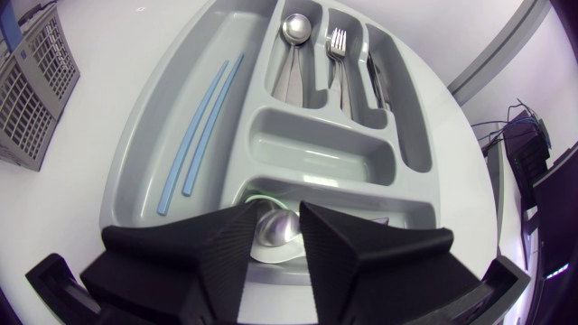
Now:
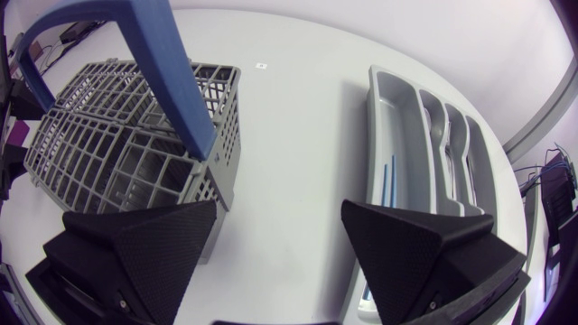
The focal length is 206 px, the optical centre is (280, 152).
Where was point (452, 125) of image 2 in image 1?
[347, 34]
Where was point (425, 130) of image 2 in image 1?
[273, 21]
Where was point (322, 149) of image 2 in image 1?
[156, 56]
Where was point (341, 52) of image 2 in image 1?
out of view
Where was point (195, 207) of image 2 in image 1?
on the gripper
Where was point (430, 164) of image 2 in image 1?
[265, 41]
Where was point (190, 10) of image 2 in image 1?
out of view
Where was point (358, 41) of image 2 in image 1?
out of view
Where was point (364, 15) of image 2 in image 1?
out of view
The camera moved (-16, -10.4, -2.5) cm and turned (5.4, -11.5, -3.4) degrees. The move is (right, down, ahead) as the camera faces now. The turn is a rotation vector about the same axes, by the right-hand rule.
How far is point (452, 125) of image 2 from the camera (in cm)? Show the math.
Match in image 1: (347, 34)
Lens distortion: too large to triangulate
Estimated depth: about 29.6 cm
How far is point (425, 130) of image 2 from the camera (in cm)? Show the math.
Match in image 1: (273, 21)
Lens distortion: too large to triangulate
Estimated depth: about 23.3 cm
